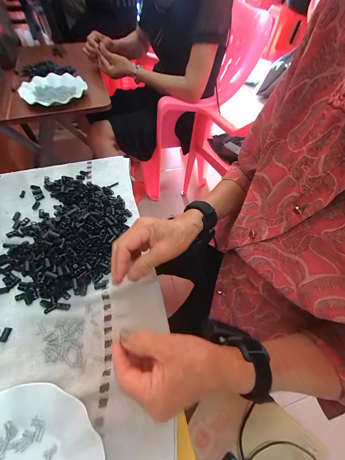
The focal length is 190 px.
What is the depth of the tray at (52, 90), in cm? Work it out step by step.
Edge pixels: (18, 94), (87, 84)
True size ≈ 21.3 cm
Size in the image = √((87 - 18)² + (94 - 84)²) = 70 px
Distance from the camera = focal length × true size / size in the image = 190 × 21.3 / 70 = 57.8 cm
